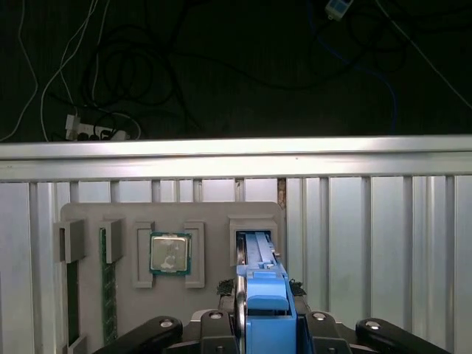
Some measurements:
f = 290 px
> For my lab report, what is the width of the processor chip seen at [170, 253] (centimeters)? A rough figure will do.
4 cm
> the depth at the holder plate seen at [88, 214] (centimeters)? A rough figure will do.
27 cm
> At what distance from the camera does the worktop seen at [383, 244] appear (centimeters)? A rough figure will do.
27 cm
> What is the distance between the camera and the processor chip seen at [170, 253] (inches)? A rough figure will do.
10 in
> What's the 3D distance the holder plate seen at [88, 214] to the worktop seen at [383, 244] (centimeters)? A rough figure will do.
28 cm
